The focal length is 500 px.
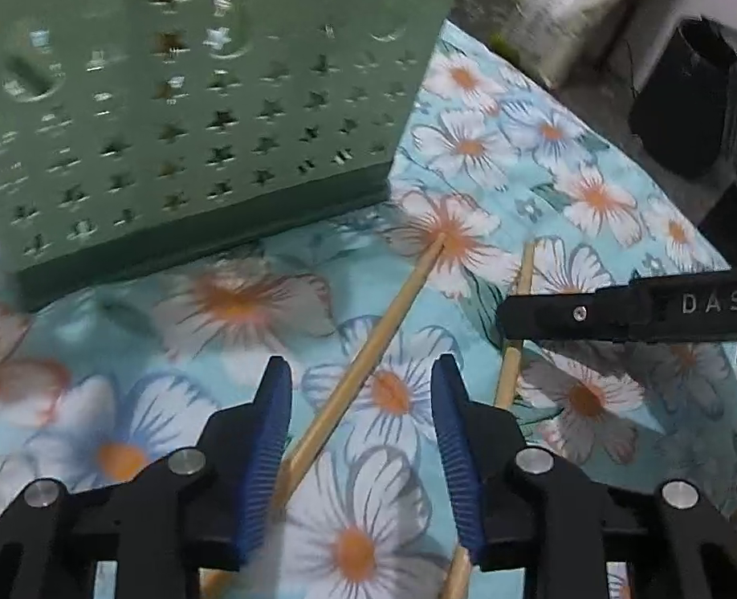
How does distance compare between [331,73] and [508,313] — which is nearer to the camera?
[331,73]

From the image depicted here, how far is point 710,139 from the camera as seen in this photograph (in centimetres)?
117.1

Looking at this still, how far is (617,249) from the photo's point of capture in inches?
9.92

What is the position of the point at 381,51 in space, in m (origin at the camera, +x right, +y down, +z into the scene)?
(0.005, -0.091, 0.165)

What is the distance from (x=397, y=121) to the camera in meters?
0.20

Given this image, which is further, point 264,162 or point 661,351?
point 661,351

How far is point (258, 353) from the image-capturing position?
17.1 cm

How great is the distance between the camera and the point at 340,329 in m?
0.18

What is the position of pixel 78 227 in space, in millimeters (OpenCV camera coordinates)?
(-102, -23, 151)

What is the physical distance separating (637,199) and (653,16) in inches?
66.17

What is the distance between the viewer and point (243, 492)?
3.03 inches

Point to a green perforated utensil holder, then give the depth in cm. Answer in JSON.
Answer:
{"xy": [170, 83], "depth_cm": 12.9}

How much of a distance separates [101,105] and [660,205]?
1.075 feet

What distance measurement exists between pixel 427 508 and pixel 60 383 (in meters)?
0.13

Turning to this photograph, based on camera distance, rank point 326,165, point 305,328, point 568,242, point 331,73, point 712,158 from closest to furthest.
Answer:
point 331,73
point 305,328
point 326,165
point 568,242
point 712,158

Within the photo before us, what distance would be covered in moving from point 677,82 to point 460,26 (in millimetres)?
751

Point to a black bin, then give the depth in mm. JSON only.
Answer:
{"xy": [692, 99], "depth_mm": 1106}

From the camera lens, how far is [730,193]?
518 mm

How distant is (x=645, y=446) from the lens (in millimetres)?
186
